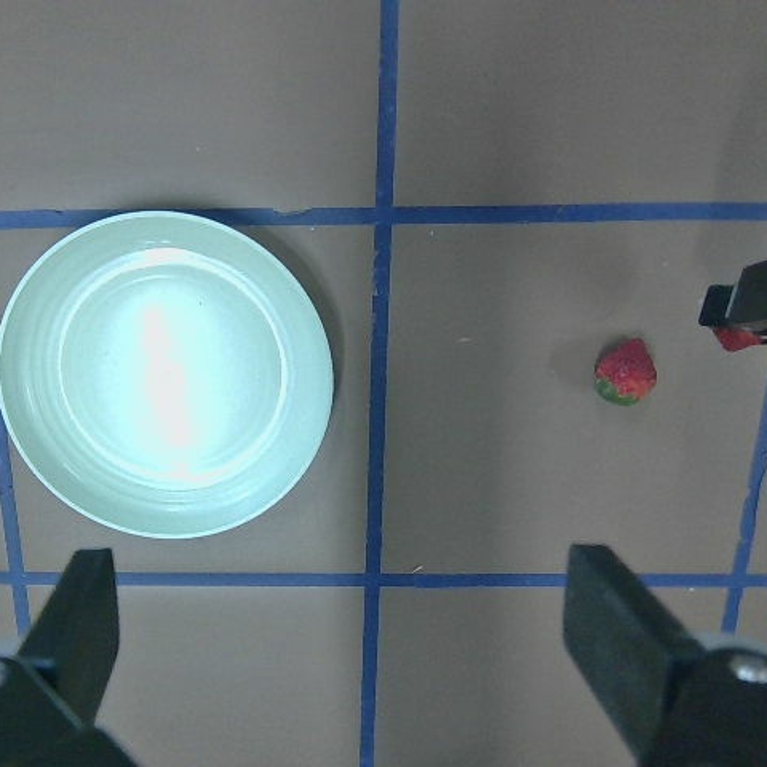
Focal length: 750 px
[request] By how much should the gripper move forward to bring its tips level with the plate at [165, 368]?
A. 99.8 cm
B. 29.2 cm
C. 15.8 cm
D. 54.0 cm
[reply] B
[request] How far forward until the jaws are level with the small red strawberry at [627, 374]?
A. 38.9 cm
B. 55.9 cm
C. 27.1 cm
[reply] C
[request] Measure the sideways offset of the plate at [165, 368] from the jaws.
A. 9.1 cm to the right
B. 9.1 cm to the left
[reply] B
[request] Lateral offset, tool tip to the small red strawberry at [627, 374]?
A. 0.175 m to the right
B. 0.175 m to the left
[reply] A
